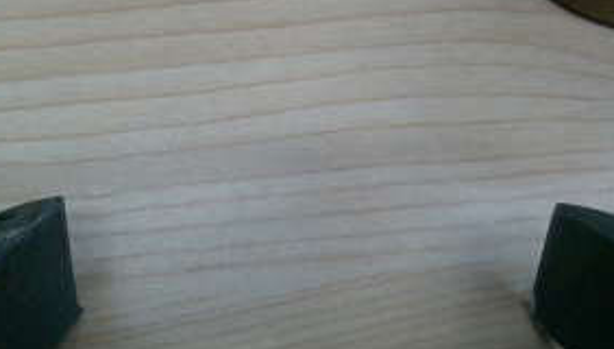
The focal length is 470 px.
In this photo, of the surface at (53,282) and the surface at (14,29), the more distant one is the surface at (14,29).
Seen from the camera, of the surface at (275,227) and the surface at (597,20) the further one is the surface at (597,20).
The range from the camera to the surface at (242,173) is 11.0 centimeters.
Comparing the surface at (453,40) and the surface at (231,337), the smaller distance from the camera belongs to the surface at (231,337).
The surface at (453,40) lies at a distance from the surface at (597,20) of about 4.2 centimeters.
